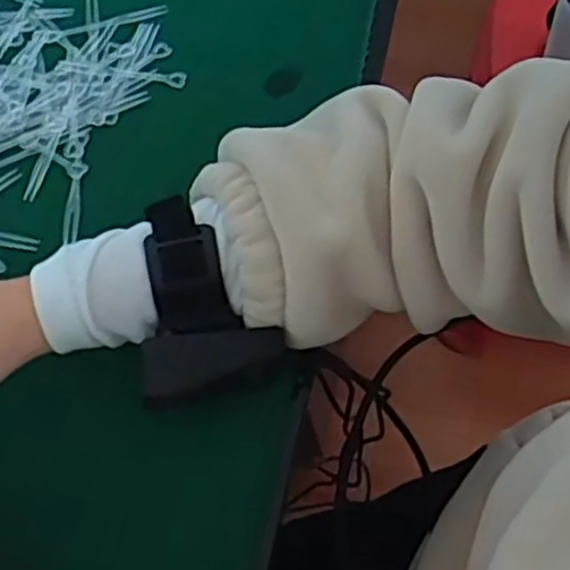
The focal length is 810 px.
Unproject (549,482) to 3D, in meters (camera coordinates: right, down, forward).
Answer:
(0.103, 0.077, 0.317)

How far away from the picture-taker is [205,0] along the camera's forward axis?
66.1 cm

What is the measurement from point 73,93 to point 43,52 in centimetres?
4.7

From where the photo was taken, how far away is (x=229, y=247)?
0.397m

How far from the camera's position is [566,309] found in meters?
0.349

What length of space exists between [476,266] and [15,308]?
0.728ft

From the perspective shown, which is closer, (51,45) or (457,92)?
(457,92)

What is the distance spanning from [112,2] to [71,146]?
0.224 meters

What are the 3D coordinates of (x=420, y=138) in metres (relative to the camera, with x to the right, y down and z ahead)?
(0.062, -0.067, 0.362)

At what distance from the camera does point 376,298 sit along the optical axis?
42.2 centimetres

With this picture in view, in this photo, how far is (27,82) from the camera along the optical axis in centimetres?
53.0

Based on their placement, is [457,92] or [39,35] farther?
[39,35]

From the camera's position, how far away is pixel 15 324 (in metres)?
0.391

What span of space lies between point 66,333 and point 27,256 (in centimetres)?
10.4

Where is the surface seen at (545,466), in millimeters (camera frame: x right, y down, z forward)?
(104, 72, 323)

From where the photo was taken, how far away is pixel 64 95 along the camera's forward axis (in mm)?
521

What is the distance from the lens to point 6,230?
1.610 feet

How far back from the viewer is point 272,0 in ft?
2.122

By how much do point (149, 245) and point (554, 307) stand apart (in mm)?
195

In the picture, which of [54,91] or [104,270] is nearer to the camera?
[104,270]

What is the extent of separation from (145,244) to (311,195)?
0.280 feet
